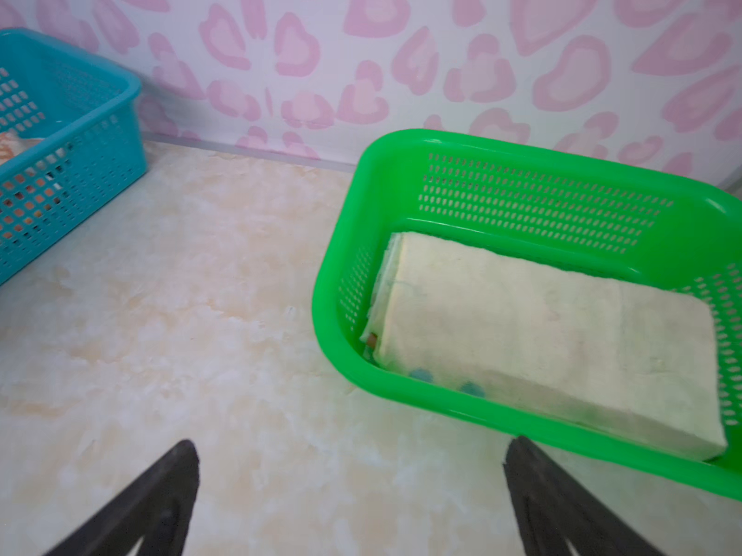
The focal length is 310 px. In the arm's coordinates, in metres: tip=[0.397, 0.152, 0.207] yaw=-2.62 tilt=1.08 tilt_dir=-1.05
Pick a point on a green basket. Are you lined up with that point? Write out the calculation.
Green basket: at (573, 213)
Spot straight below the gripper: (343, 490)
Offset right in the picture ~ 0.250 m
Offset up in the picture ~ 0.237 m
Picture right, in the arm's axes = (cos(yaw), sin(yaw)) = (cos(-2.62), sin(-2.62)) = (-0.867, -0.498)
Picture up, in the arm's axes = (-sin(yaw), cos(yaw)) = (0.498, -0.867)
Move = offset right * picture right + offset up * picture up = 0.250 * (-0.867, -0.498) + 0.237 * (0.498, -0.867) = (-0.099, -0.330) m
Target = tip + move = (0.397, 0.152) + (-0.099, -0.330) = (0.298, -0.178) m
Length of the move = sqrt((-0.099)**2 + (-0.330)**2) = 0.345 m
Lined up (within 0.02 m)? 0.345 >= 0.02, so no
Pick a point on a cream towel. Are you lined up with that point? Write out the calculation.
Cream towel: at (580, 348)
Spot straight below the gripper: (343, 490)
Offset right in the picture ~ 0.197 m
Offset up in the picture ~ 0.091 m
Picture right, in the arm's axes = (cos(yaw), sin(yaw)) = (cos(-2.62), sin(-2.62)) = (-0.867, -0.498)
Picture up, in the arm's axes = (-sin(yaw), cos(yaw)) = (0.498, -0.867)
Move = offset right * picture right + offset up * picture up = 0.197 * (-0.867, -0.498) + 0.091 * (0.498, -0.867) = (-0.125, -0.177) m
Target = tip + move = (0.397, 0.152) + (-0.125, -0.177) = (0.272, -0.025) m
Length of the move = sqrt((-0.125)**2 + (-0.177)**2) = 0.217 m
Lined up (within 0.02 m)? 0.217 >= 0.02, so no
